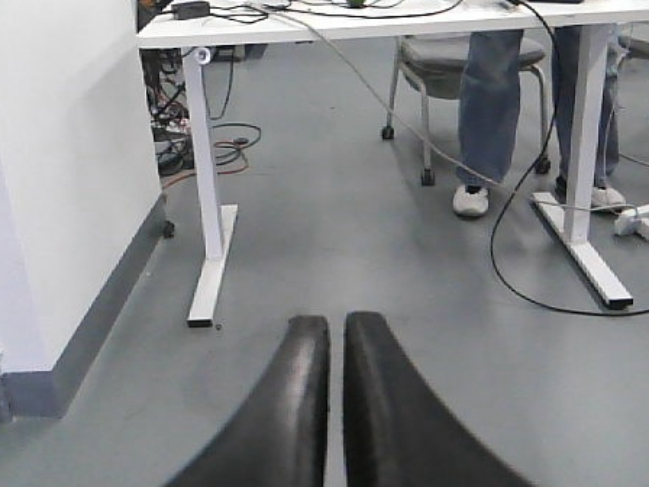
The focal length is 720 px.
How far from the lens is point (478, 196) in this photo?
2375mm

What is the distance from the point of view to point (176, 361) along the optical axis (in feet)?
5.628

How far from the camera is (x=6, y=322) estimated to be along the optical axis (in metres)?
1.479

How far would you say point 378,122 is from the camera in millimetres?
3226

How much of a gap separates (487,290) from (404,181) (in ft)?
2.571

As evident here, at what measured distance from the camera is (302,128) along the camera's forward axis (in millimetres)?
3191

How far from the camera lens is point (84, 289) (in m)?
1.704

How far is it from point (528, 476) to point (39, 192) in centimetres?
109.8

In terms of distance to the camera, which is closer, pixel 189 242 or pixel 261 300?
pixel 261 300

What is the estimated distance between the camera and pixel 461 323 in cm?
180.3

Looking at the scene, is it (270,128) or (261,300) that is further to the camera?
(270,128)

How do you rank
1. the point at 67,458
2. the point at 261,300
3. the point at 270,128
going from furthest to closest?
1. the point at 270,128
2. the point at 261,300
3. the point at 67,458

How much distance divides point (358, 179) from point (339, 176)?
7.9 centimetres

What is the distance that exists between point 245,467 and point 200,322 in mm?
1794

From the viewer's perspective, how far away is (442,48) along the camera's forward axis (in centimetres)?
243.1

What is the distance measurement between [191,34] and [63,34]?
11.25 inches

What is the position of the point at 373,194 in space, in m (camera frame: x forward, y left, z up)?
(2.528, -0.171, 0.172)

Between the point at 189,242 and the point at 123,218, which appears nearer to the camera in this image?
the point at 123,218

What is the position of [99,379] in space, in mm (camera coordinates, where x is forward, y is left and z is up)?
(1674, 513, -307)

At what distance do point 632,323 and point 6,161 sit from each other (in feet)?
4.765

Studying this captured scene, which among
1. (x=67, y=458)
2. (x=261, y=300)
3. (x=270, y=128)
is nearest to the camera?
(x=67, y=458)

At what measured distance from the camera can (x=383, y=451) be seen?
0.261 ft

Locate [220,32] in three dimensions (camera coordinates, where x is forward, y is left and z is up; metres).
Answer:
(1.573, 0.232, 0.471)
